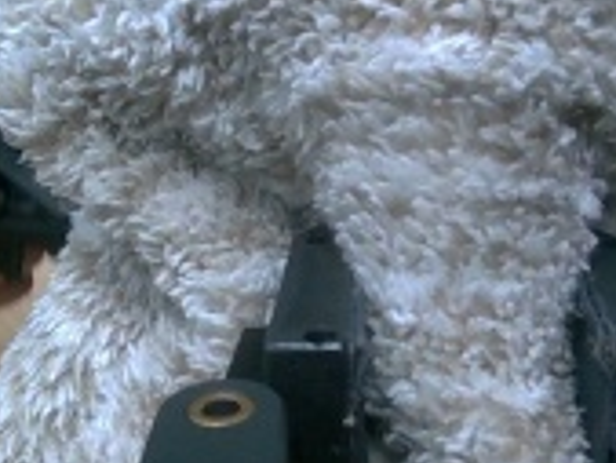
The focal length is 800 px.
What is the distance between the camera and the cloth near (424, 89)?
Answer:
86 millimeters.
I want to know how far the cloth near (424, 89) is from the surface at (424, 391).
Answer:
33 millimeters.
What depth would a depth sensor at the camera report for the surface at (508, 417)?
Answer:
83 millimeters.
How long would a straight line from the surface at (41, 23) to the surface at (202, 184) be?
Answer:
27 millimeters.
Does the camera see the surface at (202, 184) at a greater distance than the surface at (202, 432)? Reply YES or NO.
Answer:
YES.
